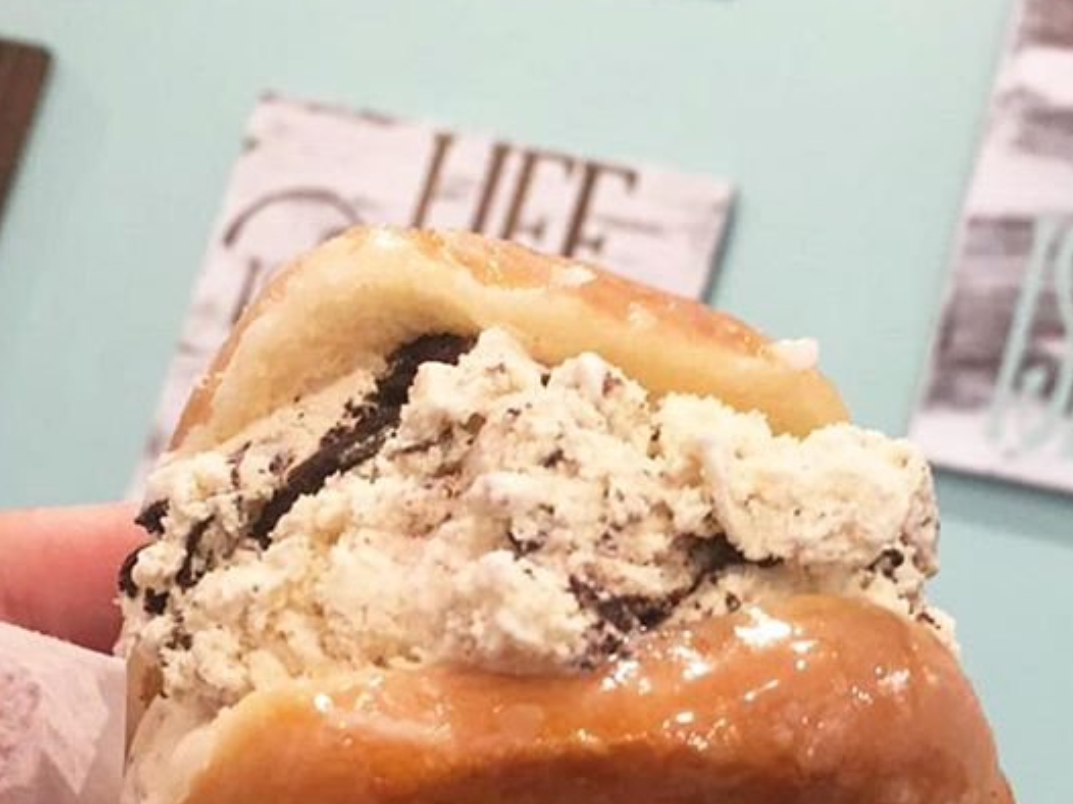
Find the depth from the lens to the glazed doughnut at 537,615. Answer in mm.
287 millimetres
